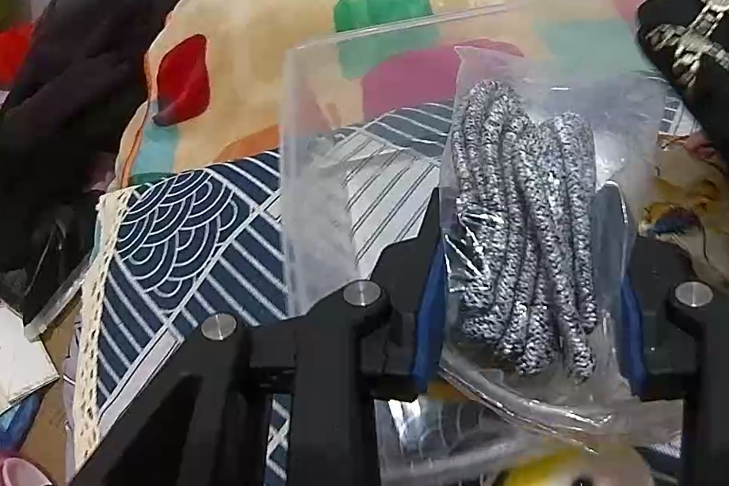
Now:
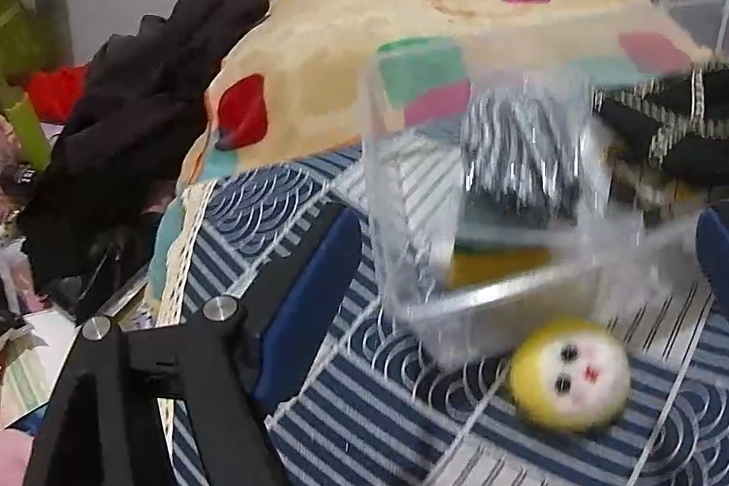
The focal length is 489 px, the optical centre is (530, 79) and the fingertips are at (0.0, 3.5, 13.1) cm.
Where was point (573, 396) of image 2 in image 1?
out of view
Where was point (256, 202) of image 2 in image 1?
[171, 228]
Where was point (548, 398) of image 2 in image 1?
out of view
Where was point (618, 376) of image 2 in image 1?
out of view
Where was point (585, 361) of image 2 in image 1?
out of view
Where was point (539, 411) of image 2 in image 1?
out of view
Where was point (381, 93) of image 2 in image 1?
[331, 66]
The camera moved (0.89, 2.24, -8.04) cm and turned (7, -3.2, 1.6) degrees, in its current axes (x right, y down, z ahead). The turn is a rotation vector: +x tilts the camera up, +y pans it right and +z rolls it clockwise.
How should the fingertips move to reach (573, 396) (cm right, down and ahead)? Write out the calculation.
Same point in image 1: out of view, so can't triangulate
Estimated depth ~ 15.5 cm
Right of the camera ~ 1.6 cm
Down from the camera ~ 11.9 cm
From the fingertips = (right, down, depth) - fingertips = (1.6, 11.9, 15.5) - (0.0, 3.5, 13.1) = (1.6, 8.4, 2.4) cm
If I closed now, would that point be between the fingertips? no
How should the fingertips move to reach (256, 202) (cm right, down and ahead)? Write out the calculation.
Same point in image 1: (171, 228)
Lens distortion: too large to triangulate
Estimated depth ~ 25.9 cm
Right of the camera ~ -16.8 cm
Down from the camera ~ 7.5 cm
From the fingertips = (right, down, depth) - fingertips = (-16.8, 7.5, 25.9) - (0.0, 3.5, 13.1) = (-16.8, 4.0, 12.8) cm
If I closed now, would that point be between the fingertips? no
